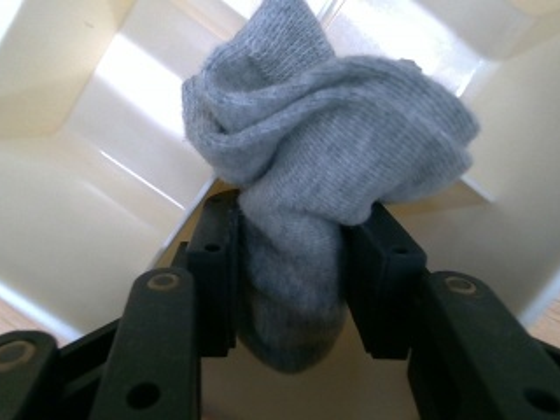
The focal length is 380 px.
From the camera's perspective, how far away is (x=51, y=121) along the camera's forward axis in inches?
4.83

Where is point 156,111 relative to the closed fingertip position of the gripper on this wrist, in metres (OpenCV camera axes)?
(-0.046, -0.041, 0.018)

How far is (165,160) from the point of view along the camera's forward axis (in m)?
0.135

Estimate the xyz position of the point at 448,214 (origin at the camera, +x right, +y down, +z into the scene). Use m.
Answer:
(0.045, 0.001, 0.105)

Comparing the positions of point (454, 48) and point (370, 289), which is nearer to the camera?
point (370, 289)

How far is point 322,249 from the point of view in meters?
0.083

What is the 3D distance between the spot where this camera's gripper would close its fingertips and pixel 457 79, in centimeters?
8.0

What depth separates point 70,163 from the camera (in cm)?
12.1

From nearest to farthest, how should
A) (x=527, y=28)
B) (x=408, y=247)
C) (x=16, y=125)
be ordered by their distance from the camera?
1. (x=408, y=247)
2. (x=16, y=125)
3. (x=527, y=28)

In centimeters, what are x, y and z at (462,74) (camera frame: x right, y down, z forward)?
(6.2, -4.6, 13.3)

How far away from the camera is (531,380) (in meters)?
0.047

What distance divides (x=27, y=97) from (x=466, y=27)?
140 millimetres

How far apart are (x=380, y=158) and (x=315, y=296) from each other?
33 millimetres

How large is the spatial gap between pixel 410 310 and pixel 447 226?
0.037 m

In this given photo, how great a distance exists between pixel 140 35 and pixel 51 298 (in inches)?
3.78

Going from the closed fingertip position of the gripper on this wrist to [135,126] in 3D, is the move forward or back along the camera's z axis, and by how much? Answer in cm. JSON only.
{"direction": "forward", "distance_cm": 1.9}

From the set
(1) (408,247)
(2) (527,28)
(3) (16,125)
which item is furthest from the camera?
(2) (527,28)

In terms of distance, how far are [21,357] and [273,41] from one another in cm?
7.1

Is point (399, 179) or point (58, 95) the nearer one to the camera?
point (399, 179)

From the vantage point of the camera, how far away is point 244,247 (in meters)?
0.088

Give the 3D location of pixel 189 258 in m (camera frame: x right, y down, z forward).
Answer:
(-0.017, 0.009, 0.071)

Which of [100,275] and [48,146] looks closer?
[100,275]

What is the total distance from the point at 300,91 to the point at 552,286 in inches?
2.19

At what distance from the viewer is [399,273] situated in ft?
0.235

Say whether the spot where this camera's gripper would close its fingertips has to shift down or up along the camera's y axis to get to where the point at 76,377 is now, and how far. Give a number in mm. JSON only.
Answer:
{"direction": "down", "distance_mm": 20}

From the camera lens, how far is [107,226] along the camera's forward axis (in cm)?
10.4

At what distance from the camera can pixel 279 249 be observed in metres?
0.084
